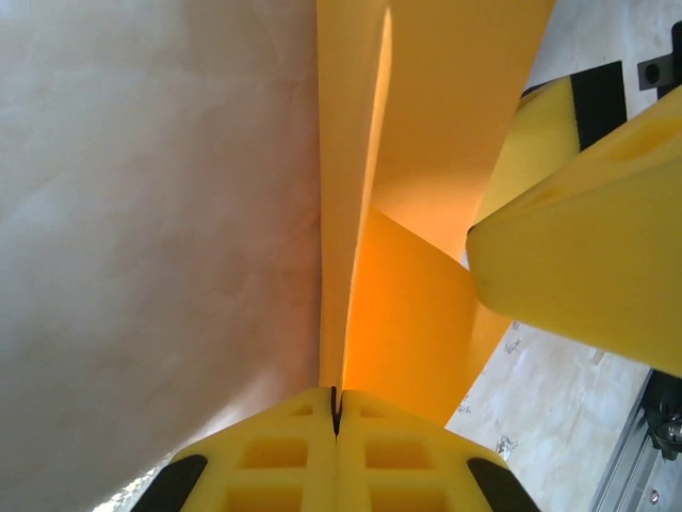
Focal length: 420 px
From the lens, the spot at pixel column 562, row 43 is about one hundred ninety-four millimetres away.
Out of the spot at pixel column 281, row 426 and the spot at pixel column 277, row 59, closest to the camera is the spot at pixel column 281, row 426.
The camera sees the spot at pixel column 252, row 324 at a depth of one hundred eight millimetres.
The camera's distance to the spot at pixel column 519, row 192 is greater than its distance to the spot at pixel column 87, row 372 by forty-three millimetres.
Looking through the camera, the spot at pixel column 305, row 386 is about one hundred twenty millimetres away.
